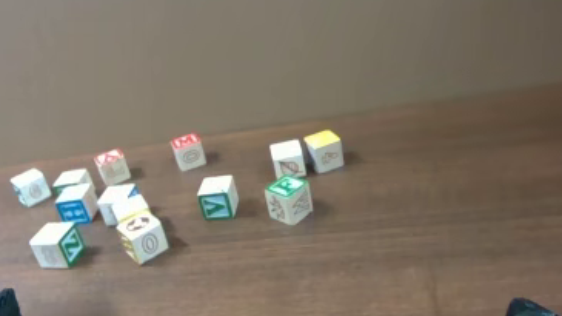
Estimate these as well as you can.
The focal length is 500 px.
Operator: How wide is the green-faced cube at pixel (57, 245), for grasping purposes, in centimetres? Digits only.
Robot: 4.2
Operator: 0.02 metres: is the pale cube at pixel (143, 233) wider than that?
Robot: Yes.
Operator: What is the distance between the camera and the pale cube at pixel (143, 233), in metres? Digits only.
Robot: 0.420
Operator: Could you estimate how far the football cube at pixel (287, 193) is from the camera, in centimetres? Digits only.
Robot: 43.2
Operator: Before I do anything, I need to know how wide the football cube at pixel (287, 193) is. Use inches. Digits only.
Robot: 1.5
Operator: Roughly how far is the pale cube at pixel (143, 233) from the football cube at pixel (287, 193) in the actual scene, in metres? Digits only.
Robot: 0.126
